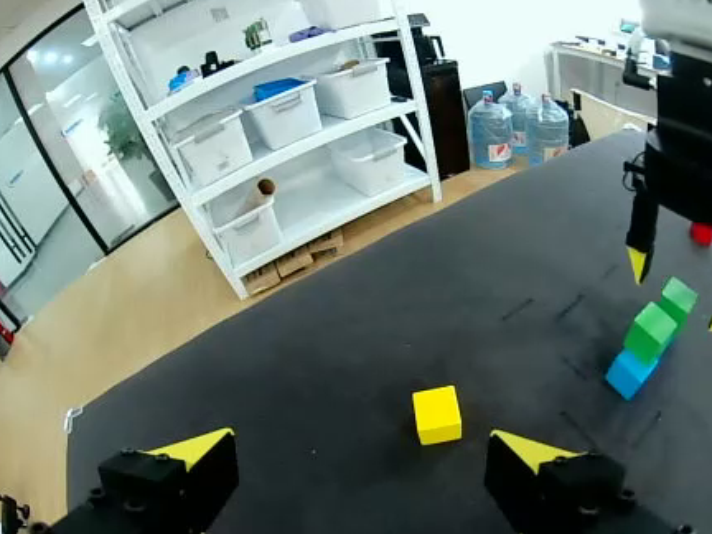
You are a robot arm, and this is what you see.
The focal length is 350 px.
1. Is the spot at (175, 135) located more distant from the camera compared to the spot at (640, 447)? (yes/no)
yes
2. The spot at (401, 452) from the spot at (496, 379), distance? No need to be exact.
It's about 9 cm.
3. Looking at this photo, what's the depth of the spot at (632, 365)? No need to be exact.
Approximately 19 cm.
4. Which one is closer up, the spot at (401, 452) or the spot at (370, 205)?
The closer one is the spot at (401, 452).
